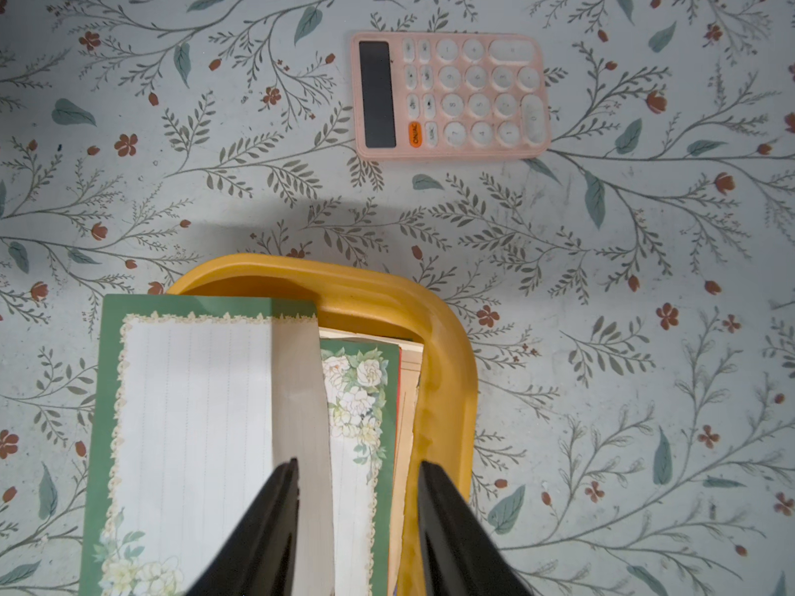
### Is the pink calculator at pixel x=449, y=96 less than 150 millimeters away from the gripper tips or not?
Nope

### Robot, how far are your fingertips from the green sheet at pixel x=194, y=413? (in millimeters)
102 millimeters

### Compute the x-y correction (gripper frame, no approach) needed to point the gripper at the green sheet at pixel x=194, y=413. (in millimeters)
Left 81 millimeters, down 30 millimeters

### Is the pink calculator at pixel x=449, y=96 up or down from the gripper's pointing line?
Up

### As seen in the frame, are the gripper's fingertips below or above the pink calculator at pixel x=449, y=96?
Below

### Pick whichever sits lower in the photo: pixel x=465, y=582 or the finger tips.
Pixel x=465, y=582

